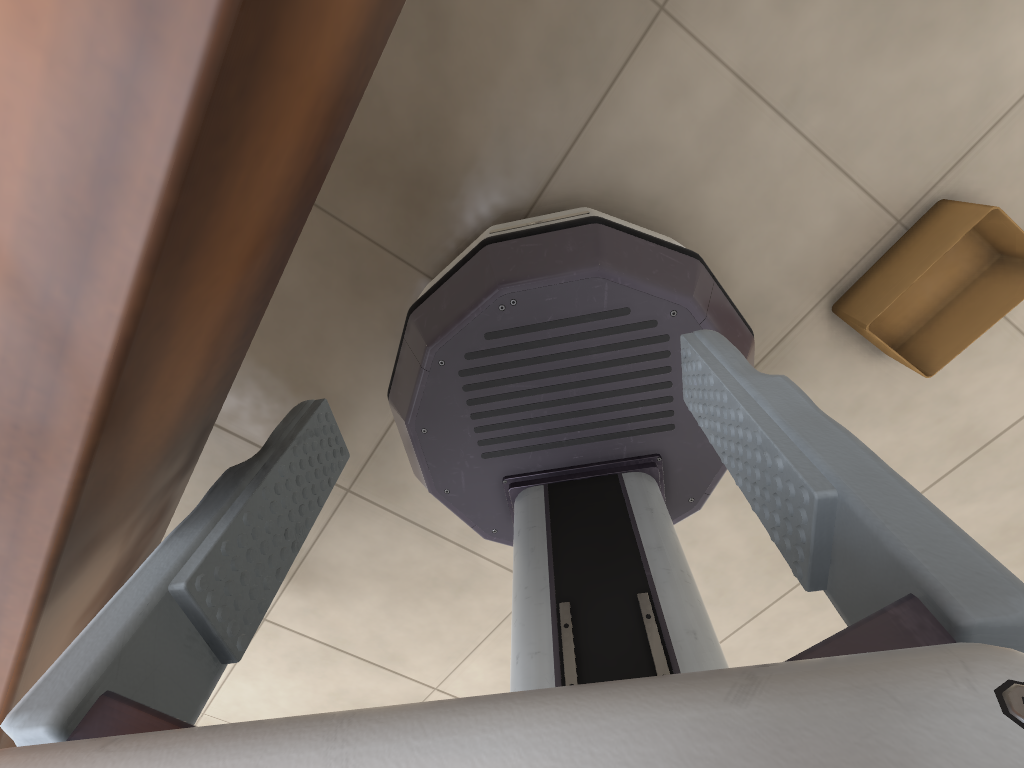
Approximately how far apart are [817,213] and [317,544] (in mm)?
1181

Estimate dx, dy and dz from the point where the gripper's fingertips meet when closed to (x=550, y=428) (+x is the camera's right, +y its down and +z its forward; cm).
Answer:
(5.5, 5.7, 52.2)

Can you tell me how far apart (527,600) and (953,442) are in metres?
0.969

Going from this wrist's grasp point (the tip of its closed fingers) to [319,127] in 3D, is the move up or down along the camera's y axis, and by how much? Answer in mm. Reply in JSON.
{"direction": "up", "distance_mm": 51}

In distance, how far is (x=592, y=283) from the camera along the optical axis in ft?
1.891

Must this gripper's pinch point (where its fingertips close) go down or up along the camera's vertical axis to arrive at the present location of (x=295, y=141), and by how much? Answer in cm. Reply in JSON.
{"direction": "up", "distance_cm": 4.5}

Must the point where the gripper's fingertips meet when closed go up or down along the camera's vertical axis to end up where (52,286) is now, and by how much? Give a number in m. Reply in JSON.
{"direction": "up", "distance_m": 0.017}

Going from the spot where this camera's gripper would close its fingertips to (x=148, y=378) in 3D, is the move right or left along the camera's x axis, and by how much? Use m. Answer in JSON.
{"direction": "left", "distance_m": 0.058}

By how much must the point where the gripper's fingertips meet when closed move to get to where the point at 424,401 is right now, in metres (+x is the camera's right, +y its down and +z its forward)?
(-0.115, 0.019, 0.507)

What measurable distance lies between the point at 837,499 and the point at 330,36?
10.4 centimetres

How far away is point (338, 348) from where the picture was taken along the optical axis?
35.17 inches

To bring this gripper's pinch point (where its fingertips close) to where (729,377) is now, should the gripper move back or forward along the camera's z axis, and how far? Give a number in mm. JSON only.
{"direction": "back", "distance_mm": 36}

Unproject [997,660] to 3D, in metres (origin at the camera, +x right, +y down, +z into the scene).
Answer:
(0.039, 0.022, 0.039)

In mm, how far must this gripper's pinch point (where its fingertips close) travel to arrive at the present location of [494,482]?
583

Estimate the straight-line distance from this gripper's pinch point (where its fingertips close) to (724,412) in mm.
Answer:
63

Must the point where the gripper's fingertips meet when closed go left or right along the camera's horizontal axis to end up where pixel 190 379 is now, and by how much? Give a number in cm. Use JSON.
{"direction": "left", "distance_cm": 6.3}

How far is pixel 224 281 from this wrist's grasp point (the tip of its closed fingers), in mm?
80

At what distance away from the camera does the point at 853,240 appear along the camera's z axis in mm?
791

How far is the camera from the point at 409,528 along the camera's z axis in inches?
42.81

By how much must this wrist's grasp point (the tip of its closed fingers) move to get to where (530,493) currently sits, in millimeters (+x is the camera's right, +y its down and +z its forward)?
(28, 148, 532)
